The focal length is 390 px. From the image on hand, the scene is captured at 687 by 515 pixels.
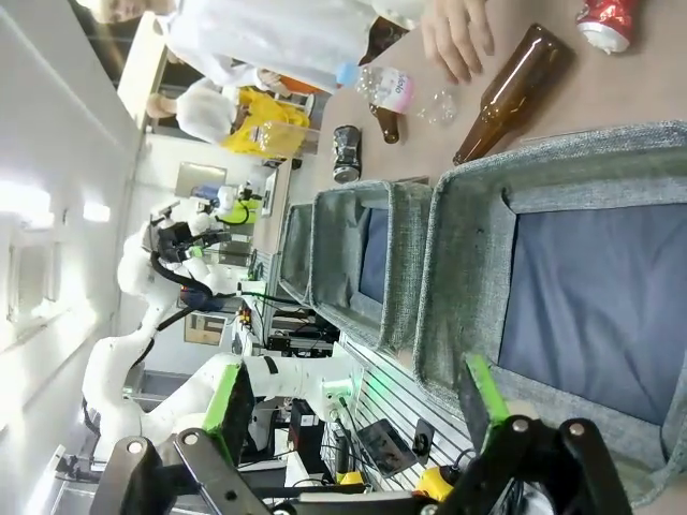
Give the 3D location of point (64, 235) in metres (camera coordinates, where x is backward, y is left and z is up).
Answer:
(-3.054, 2.665, 0.290)

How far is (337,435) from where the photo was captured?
1.00m

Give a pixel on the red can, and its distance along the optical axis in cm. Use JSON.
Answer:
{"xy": [607, 21], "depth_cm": 22.5}

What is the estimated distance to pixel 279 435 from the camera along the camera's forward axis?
9.700 feet

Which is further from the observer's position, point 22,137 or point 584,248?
point 22,137

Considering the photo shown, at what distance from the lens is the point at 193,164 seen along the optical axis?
523.0 cm

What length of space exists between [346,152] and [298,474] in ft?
3.03

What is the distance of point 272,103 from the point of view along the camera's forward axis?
246.3 centimetres

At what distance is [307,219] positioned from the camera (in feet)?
3.45

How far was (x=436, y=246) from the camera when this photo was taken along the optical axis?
0.39 m

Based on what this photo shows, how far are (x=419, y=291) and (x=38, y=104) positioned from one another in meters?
3.14

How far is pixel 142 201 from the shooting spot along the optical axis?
5.10 m

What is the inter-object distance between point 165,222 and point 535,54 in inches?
33.28

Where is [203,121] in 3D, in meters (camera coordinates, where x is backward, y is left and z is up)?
(-2.222, 0.880, 0.902)

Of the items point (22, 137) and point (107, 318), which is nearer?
point (22, 137)

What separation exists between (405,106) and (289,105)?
227.8 centimetres

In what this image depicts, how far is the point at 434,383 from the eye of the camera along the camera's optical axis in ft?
1.23

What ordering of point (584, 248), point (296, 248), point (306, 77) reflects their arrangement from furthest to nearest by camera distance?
point (306, 77) → point (296, 248) → point (584, 248)
